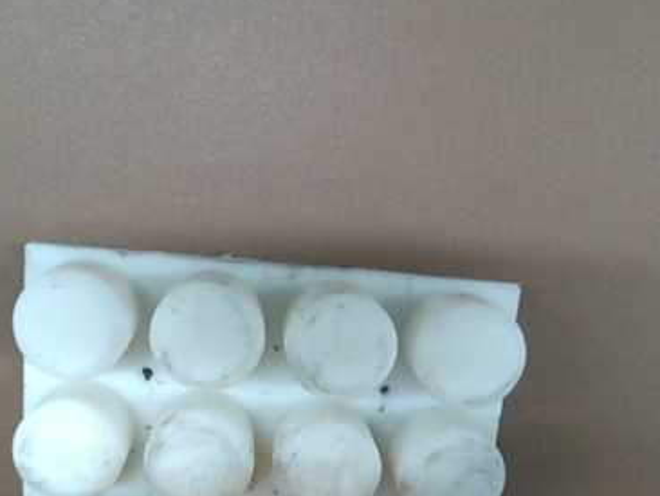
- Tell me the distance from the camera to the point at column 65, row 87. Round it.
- About 17cm.
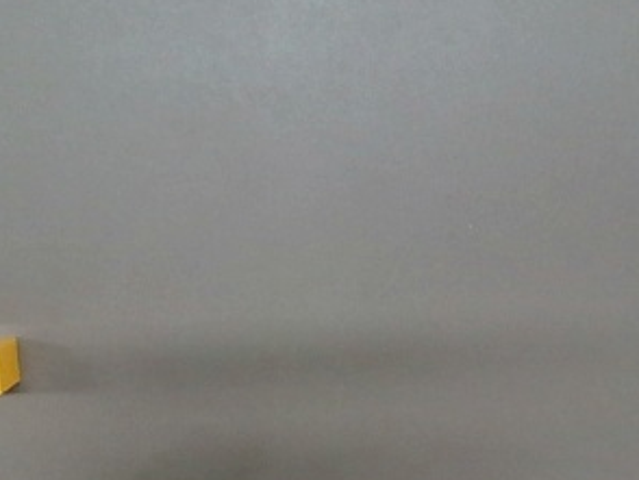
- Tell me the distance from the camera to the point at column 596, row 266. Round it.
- About 56cm.
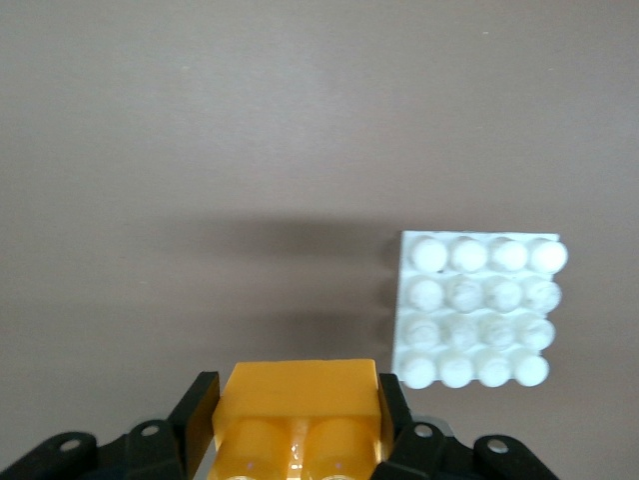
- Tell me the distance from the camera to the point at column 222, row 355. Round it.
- About 31cm.
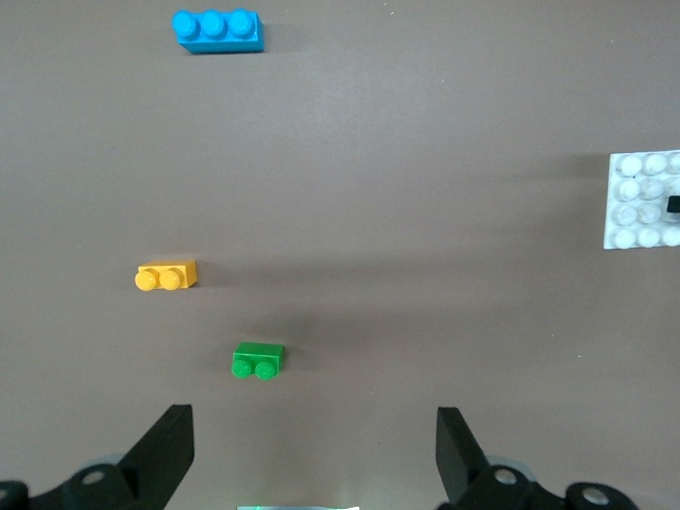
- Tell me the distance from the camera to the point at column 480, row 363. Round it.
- About 60cm.
